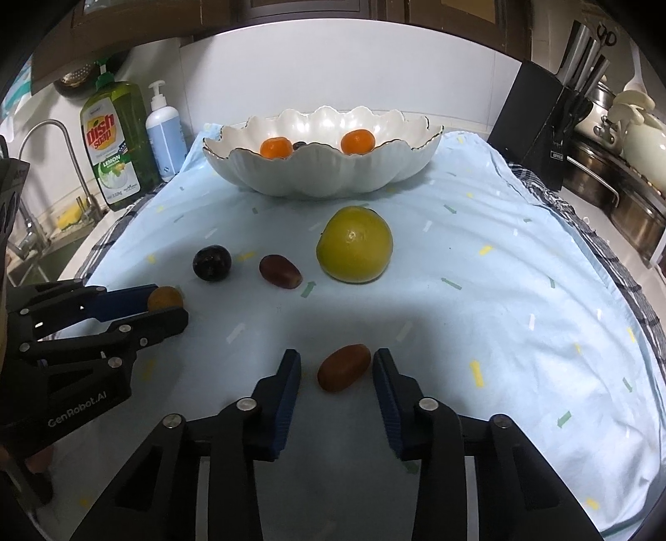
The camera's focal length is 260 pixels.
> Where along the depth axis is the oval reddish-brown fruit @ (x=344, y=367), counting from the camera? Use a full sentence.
The oval reddish-brown fruit @ (x=344, y=367) lies at roughly 11.5 centimeters from the camera.
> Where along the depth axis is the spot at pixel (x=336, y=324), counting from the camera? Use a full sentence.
The spot at pixel (x=336, y=324) lies at roughly 14.3 centimeters from the camera.
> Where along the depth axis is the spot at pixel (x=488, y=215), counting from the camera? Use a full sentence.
The spot at pixel (x=488, y=215) lies at roughly 22.5 centimeters from the camera.
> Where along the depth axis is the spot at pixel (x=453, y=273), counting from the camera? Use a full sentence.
The spot at pixel (x=453, y=273) lies at roughly 16.7 centimeters from the camera.
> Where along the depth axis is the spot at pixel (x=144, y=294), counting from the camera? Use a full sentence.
The spot at pixel (x=144, y=294) lies at roughly 13.8 centimeters from the camera.
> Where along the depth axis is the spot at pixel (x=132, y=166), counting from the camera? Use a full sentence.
The spot at pixel (x=132, y=166) lies at roughly 27.2 centimeters from the camera.
